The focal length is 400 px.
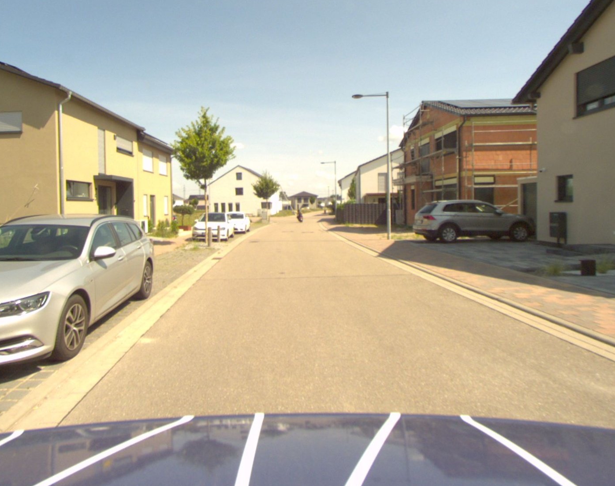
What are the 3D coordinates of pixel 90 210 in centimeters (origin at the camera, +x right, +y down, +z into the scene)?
(-986, -147, 1699)

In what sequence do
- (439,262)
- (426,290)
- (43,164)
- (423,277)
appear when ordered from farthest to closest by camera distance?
1. (43,164)
2. (439,262)
3. (423,277)
4. (426,290)

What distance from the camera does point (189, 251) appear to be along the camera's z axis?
15.8m

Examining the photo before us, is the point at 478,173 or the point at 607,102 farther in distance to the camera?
the point at 478,173

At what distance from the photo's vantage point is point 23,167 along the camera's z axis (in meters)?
14.8

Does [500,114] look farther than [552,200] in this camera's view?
Yes

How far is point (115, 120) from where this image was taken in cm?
1941

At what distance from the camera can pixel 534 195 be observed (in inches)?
696

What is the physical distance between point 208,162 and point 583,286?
12.7 meters

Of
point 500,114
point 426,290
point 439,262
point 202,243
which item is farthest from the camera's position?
point 500,114

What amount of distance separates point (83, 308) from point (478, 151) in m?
20.5

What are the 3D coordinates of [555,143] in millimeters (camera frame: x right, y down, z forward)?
(8120, -3361, 14282)

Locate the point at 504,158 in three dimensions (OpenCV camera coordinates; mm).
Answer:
(9520, -4246, 20943)

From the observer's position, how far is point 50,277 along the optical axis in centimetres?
418

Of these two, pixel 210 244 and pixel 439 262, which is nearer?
pixel 439 262

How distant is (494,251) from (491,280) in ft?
18.6

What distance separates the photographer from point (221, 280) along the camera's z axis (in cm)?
956

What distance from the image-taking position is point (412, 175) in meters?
28.6

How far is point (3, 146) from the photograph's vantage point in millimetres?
14038

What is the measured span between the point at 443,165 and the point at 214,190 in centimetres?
5715

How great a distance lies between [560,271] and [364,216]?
2651cm

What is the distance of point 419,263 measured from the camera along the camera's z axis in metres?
11.6

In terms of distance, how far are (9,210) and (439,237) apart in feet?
54.8
